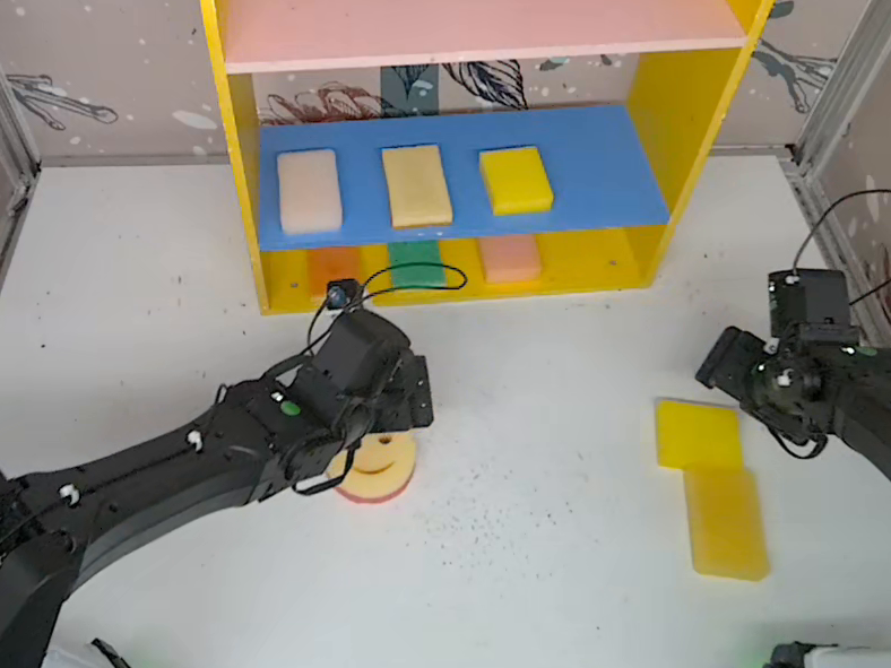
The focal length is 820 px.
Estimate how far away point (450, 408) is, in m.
0.97
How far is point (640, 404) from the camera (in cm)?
98.0
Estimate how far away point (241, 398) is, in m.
0.62
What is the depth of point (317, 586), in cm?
84.9
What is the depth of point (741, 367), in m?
0.82
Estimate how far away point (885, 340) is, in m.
1.09
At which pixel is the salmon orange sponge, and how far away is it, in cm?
(508, 259), 106.7 cm
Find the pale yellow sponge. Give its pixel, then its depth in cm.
(420, 193), 98.0 cm
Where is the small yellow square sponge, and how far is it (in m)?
(517, 179), 0.997 m
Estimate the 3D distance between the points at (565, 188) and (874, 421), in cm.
45.5
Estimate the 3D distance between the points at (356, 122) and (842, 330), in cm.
72.3
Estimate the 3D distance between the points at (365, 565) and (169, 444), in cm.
39.2
